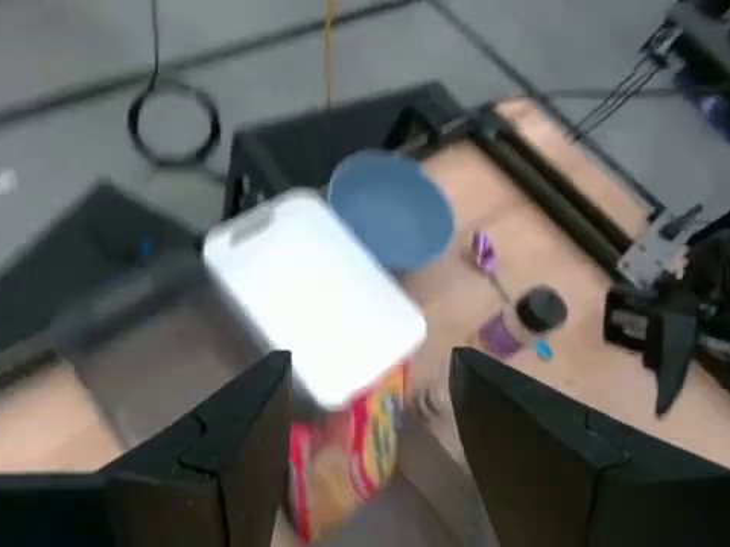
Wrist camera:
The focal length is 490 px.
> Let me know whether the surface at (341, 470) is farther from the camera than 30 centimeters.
yes
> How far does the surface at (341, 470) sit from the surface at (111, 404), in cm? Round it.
21 centimeters
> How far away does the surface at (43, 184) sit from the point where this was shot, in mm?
1385 millimeters
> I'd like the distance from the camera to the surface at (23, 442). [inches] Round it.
15 inches
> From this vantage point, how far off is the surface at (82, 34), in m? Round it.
1.72 meters
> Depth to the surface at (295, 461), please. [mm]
340 millimeters
